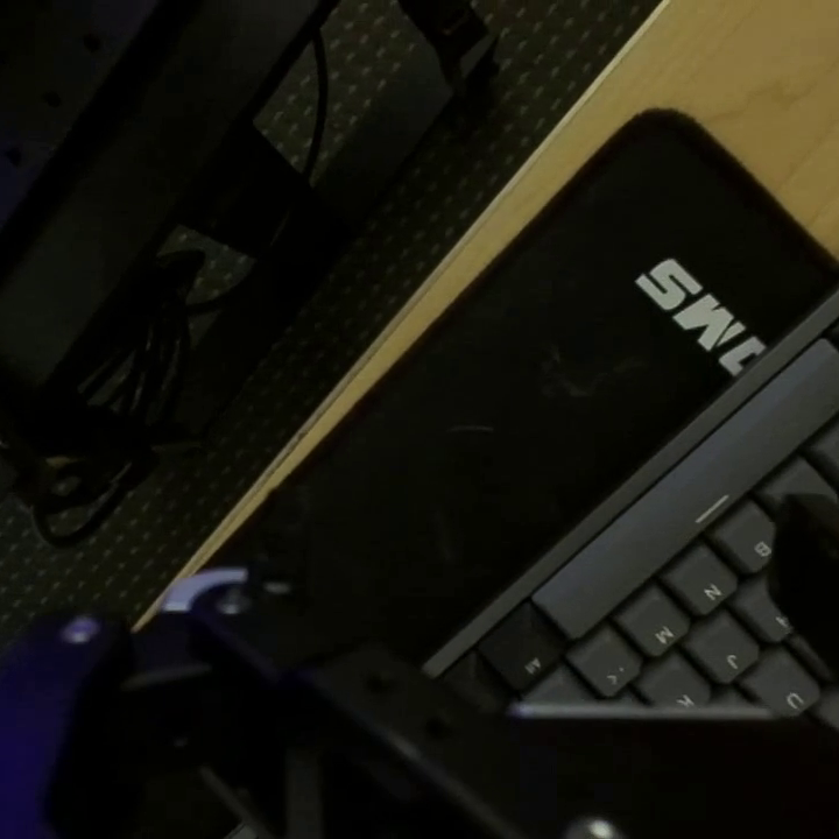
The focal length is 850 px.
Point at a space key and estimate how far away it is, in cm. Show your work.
Position in the image: (816, 386)
Edges: (677, 465), (721, 514)
Size in the image = sqrt((721 - 677)^2 + (514 - 465)^2) = 66 px
Actual size: about 1.9 cm
Distance = focal length * actual size / size in the image = 850 * 1.9 / 66 = 24.5 cm
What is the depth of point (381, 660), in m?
0.095
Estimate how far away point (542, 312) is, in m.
0.286
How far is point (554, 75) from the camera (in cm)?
103.5
